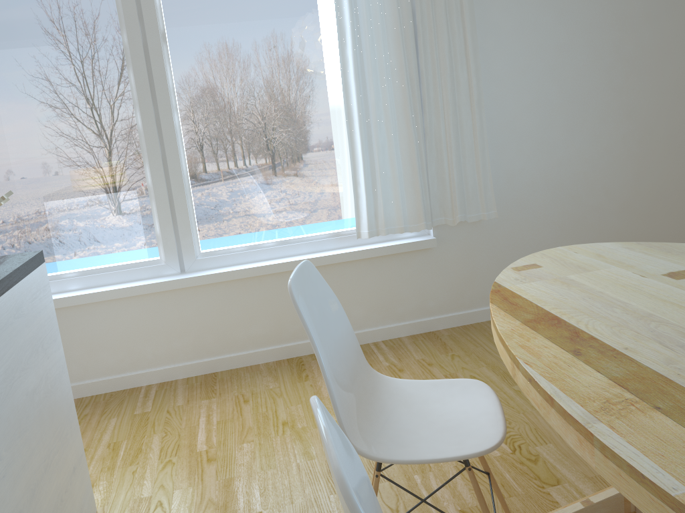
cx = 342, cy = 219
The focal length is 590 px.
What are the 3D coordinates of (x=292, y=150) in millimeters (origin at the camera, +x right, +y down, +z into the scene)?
(-265, -366, 3152)

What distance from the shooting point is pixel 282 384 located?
2.91 m

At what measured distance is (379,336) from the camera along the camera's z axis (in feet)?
10.8

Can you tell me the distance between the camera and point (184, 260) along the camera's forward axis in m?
3.09

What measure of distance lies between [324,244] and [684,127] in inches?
88.6

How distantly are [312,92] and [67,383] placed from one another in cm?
184

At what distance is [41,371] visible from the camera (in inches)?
68.6

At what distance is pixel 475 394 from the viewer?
1647mm

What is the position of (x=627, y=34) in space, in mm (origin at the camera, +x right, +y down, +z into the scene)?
(1607, -1045, 3343)

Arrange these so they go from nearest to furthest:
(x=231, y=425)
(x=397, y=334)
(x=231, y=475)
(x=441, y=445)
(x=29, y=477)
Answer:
(x=441, y=445)
(x=29, y=477)
(x=231, y=475)
(x=231, y=425)
(x=397, y=334)

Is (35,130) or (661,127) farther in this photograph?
(661,127)

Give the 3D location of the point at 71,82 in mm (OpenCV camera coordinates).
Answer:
(-1321, -667, 2883)

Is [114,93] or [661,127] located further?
[661,127]

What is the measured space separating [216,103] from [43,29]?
2.84 ft

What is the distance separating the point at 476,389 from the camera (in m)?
1.66

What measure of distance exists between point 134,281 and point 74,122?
2.77 feet

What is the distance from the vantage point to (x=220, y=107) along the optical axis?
304 cm

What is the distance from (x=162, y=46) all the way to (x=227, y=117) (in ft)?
1.53

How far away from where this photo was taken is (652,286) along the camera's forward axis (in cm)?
159

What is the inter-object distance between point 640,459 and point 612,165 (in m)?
2.90

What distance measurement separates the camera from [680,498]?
78cm

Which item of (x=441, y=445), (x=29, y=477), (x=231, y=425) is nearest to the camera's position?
(x=441, y=445)
